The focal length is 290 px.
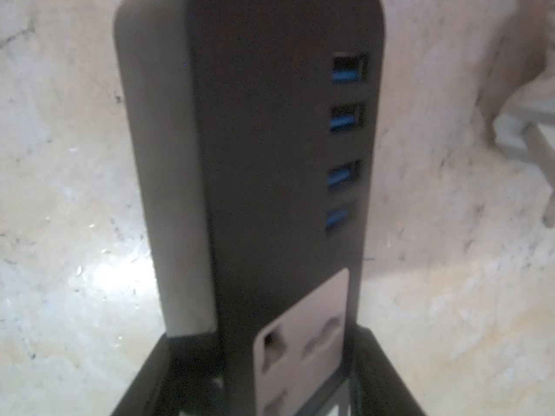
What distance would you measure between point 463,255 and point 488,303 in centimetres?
2.5

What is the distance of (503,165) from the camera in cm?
10.3

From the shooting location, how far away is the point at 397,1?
0.083 m

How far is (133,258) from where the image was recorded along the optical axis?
11.0 centimetres

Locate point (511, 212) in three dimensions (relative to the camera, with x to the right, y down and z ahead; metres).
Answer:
(0.083, 0.001, 0.109)

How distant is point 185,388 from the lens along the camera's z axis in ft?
0.253

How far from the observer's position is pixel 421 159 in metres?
0.101

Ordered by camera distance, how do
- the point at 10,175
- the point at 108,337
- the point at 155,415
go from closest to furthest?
the point at 155,415
the point at 10,175
the point at 108,337

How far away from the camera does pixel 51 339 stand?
122mm

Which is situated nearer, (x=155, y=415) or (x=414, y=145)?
(x=155, y=415)

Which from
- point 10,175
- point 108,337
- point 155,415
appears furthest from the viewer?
point 108,337

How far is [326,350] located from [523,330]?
0.101 meters

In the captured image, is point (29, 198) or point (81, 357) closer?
point (29, 198)

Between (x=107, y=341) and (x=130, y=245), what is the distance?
0.047m

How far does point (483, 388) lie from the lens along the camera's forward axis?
14.3 cm

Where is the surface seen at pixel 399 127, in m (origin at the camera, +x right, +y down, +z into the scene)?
(0.039, -0.025, 0.096)

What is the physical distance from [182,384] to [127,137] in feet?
0.234

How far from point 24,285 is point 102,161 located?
62mm

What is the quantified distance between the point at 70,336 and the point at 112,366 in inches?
0.88

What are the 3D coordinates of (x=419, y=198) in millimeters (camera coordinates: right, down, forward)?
(50, -4, 106)

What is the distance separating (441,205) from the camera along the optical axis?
10.7cm

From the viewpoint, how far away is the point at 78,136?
3.61 inches

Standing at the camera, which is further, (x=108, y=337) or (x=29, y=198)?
(x=108, y=337)
